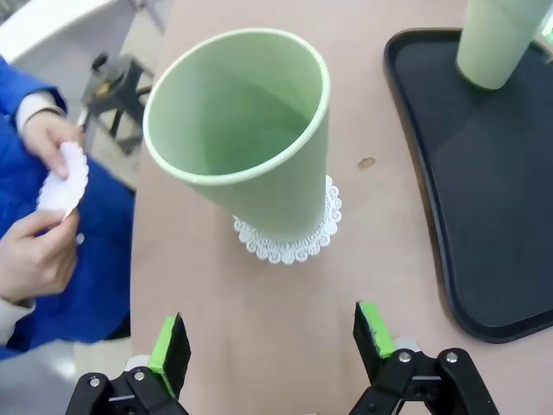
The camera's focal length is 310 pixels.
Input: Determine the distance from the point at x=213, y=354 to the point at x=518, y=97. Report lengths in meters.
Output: Estimated: 0.416 meters.
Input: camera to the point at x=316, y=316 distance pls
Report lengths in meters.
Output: Roughly 0.242 meters from the viewpoint.
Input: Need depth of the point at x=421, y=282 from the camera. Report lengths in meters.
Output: It's about 0.232 meters away.
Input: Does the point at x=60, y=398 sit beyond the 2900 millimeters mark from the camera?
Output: Nope.
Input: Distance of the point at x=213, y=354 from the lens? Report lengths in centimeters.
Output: It's roughly 24.8 centimeters from the lens.
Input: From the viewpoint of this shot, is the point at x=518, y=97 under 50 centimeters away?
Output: Yep.
